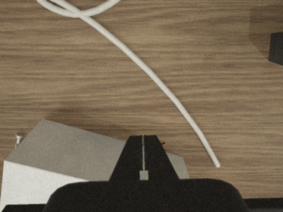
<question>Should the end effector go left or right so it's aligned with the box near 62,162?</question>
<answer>Left</answer>
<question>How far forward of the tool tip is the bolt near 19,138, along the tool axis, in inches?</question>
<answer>5 inches</answer>
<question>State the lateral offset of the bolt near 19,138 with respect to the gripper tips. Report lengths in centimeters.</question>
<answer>Left 16 centimeters</answer>
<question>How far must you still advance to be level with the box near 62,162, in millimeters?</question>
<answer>55 millimeters</answer>
